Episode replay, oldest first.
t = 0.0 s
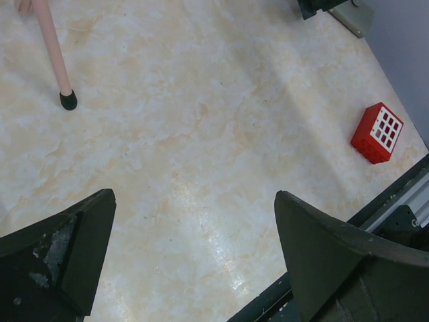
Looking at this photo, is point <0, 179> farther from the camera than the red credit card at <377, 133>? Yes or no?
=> no
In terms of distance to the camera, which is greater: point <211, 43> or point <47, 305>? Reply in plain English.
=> I'd go with point <211, 43>.
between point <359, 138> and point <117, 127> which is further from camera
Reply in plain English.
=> point <359, 138>
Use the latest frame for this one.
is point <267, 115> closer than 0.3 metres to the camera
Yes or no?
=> no
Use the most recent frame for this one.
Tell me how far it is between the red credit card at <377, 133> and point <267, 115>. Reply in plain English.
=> They're about 0.212 metres apart.
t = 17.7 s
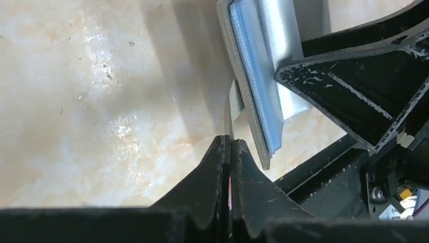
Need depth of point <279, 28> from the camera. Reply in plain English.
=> The depth is 0.215 metres.
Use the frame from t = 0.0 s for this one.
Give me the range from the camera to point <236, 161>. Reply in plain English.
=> Close to 0.449 metres.
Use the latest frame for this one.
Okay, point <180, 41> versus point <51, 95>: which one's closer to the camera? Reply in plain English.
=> Point <51, 95>, it seems.
